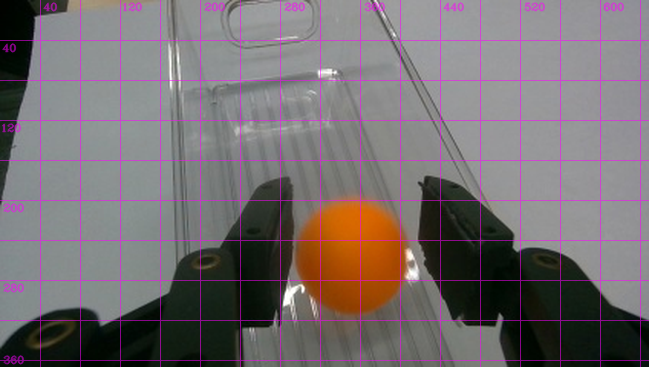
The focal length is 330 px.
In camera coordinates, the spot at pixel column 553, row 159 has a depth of 21.1 centimetres.
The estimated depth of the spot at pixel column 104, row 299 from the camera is 16.6 centimetres.
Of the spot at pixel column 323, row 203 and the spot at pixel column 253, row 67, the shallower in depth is the spot at pixel column 323, row 203.
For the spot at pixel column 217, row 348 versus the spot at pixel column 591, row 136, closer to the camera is the spot at pixel column 217, row 348.
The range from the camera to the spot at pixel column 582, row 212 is 19.4 centimetres.
